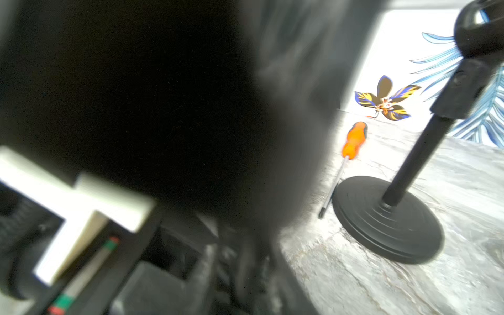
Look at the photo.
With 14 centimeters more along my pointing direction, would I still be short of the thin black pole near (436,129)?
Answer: No
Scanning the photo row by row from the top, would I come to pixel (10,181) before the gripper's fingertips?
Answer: Yes
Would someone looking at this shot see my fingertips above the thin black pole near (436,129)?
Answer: No
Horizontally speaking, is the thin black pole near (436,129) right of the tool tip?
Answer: Yes
